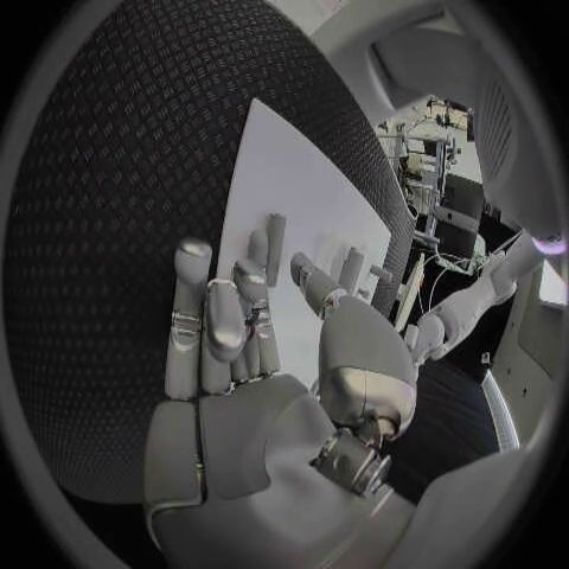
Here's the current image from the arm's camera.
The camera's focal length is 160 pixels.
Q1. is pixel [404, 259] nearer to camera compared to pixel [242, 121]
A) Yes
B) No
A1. B)

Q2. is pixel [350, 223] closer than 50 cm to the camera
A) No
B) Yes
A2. B)

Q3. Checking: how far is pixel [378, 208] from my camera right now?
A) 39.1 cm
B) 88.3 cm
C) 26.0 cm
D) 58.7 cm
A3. C)

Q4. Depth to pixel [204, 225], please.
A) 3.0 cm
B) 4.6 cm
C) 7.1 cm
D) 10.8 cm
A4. D)

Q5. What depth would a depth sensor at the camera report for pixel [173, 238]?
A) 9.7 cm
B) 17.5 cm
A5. A)

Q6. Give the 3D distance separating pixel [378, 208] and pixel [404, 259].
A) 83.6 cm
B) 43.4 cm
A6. B)

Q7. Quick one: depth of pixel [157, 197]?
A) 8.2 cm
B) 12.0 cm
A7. A)

